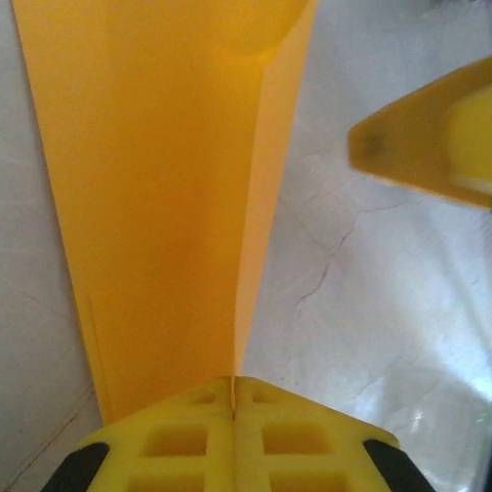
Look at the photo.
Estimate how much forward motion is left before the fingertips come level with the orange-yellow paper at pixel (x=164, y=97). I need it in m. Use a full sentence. The forward offset of the orange-yellow paper from the gripper's fingertips along the tool axis is 0.045 meters.
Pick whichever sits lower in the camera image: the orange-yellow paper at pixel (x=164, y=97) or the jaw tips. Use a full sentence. In the camera image, the jaw tips appear lower than the orange-yellow paper at pixel (x=164, y=97).
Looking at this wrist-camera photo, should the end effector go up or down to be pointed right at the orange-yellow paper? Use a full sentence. Per the wrist feed, pointing the jaws at the orange-yellow paper needs a move up.
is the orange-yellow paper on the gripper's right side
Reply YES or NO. NO
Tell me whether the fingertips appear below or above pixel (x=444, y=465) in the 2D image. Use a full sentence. In the 2D image, the fingertips are above pixel (x=444, y=465).
